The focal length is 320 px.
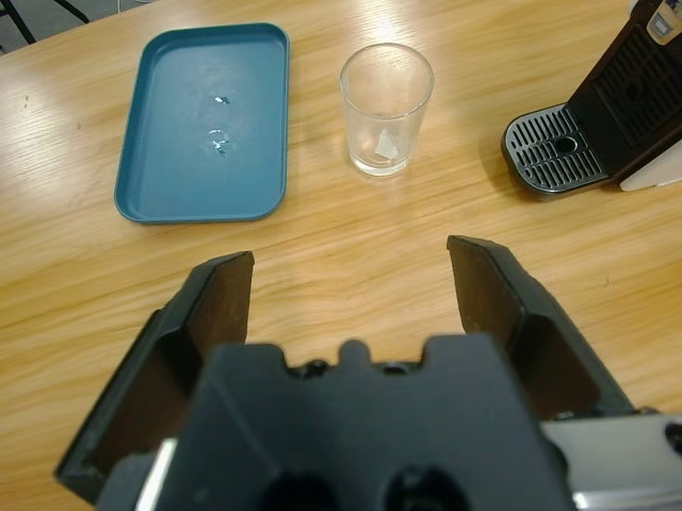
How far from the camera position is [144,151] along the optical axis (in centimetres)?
33.2

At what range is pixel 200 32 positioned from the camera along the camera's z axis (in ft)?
1.173

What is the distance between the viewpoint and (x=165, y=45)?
0.362 meters

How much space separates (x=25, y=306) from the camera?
0.979 feet

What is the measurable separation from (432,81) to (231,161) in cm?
20.4

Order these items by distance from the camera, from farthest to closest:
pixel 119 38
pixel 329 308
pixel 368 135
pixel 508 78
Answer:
pixel 119 38
pixel 508 78
pixel 329 308
pixel 368 135

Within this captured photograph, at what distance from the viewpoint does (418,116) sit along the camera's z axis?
0.809ft

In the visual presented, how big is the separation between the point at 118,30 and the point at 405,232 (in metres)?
0.431

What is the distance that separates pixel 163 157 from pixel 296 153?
14.0cm

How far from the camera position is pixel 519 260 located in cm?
28.9

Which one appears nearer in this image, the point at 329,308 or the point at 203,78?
the point at 329,308

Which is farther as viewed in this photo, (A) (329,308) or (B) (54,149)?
(B) (54,149)

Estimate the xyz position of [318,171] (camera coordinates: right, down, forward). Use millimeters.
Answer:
(-30, -105, 319)

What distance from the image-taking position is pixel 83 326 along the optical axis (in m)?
0.291

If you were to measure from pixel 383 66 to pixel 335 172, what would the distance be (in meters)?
0.099

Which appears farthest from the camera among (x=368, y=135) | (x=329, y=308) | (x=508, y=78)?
(x=508, y=78)

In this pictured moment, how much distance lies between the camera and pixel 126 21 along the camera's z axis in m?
0.380

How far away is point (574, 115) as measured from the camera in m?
0.291

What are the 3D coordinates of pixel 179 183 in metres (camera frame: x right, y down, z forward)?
(-0.171, -0.094, 0.321)

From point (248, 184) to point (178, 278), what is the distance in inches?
4.45

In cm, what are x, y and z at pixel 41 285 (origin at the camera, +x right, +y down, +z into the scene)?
(-29.9, 1.0, 30.2)

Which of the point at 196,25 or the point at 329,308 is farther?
the point at 196,25

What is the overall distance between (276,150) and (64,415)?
1.022ft
